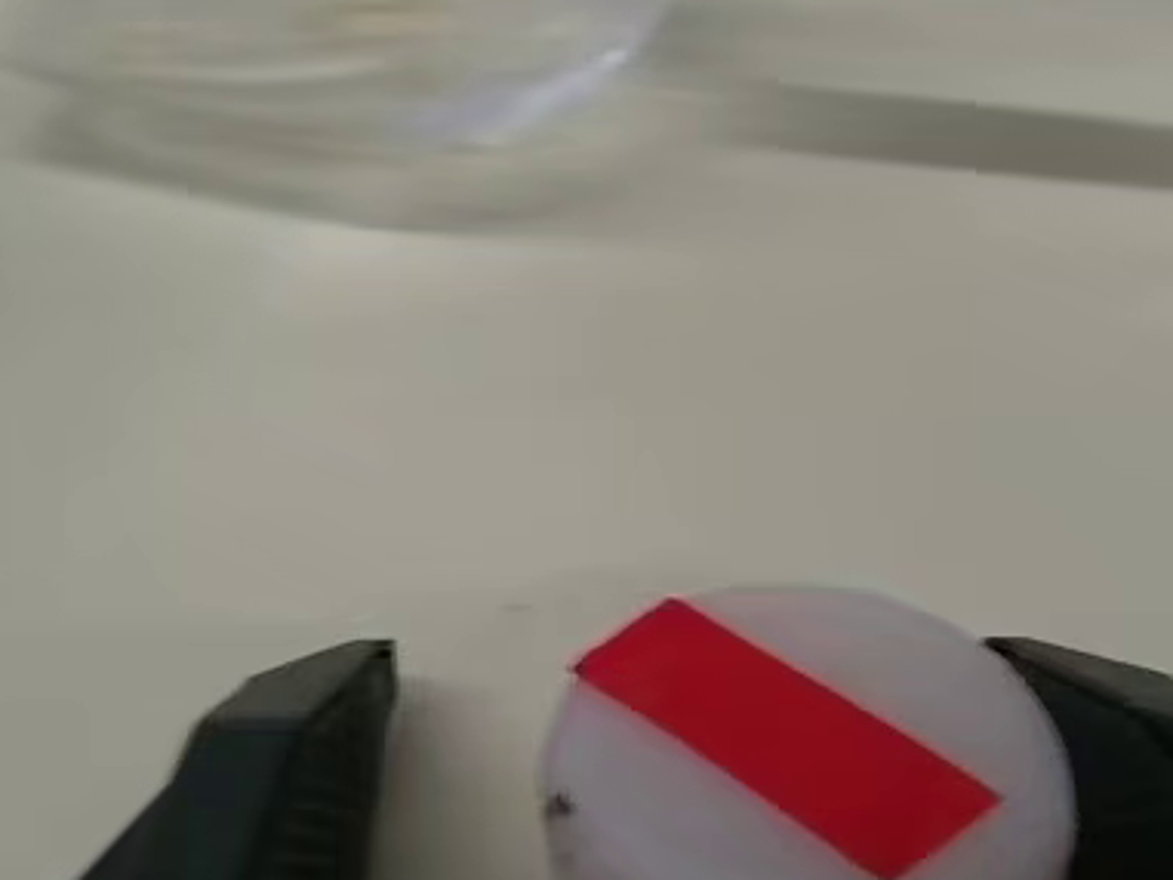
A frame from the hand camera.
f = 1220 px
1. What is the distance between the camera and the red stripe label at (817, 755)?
3 inches.
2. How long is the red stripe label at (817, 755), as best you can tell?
1 inch.
